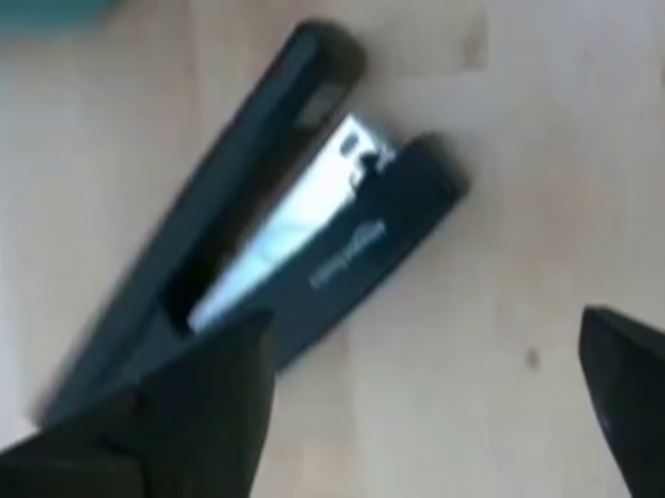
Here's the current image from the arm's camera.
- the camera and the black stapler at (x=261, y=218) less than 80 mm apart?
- No
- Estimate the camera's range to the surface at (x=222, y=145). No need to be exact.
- 163 mm
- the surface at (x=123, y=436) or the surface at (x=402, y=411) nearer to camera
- The surface at (x=123, y=436)
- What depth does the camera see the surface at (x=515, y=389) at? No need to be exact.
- 172 mm
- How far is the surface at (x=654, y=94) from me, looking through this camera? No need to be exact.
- 143 mm
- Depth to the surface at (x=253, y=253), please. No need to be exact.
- 167 mm
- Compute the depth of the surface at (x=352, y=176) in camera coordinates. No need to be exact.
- 153 mm
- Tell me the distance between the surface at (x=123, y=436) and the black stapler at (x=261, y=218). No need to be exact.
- 109 mm
